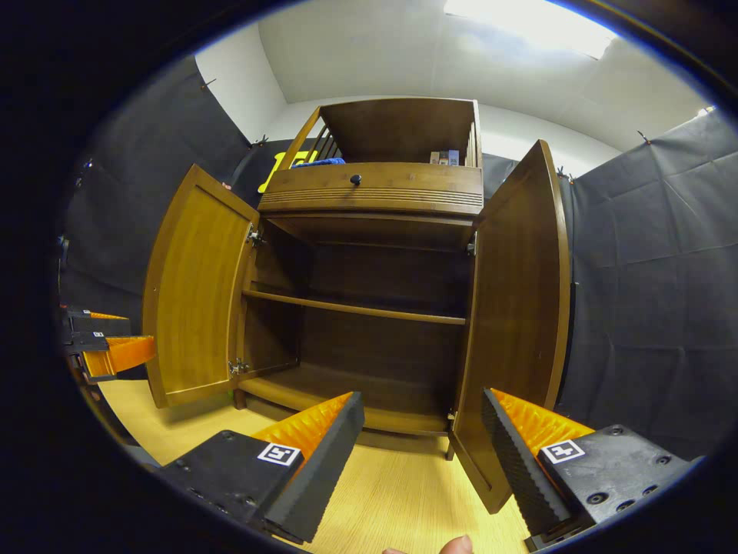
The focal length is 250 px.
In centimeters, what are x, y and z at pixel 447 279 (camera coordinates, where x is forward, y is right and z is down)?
(80.8, 26.4, 1.0)

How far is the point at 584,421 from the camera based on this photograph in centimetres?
57.0

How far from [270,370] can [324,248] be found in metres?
0.519

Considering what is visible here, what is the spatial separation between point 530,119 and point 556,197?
264.8cm

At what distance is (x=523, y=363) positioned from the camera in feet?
0.650

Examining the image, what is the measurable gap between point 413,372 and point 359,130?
1093 millimetres

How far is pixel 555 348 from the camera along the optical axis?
149mm

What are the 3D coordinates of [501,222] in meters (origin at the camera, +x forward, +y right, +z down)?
(0.319, 0.193, -0.094)

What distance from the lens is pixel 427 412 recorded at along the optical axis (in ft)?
1.725

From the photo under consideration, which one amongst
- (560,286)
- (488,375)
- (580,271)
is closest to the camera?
(560,286)

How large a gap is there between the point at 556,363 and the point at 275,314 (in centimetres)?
72.2

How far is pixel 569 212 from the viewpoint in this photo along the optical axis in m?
0.987

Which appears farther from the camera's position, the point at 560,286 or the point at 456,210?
the point at 456,210

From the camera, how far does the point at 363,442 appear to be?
1.584 ft

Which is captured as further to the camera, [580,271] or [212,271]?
[580,271]

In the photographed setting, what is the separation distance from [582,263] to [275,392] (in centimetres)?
139.5

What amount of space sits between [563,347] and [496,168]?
1.383 m

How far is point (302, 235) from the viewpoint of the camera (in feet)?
2.523

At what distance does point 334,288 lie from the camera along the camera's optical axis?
2.883ft

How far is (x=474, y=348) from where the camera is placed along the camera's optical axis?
1.250ft

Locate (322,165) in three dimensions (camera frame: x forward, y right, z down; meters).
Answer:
(0.594, -0.138, -0.333)

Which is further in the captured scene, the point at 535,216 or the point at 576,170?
the point at 576,170

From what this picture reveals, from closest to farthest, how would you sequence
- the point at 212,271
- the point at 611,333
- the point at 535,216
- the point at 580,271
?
the point at 535,216, the point at 212,271, the point at 611,333, the point at 580,271
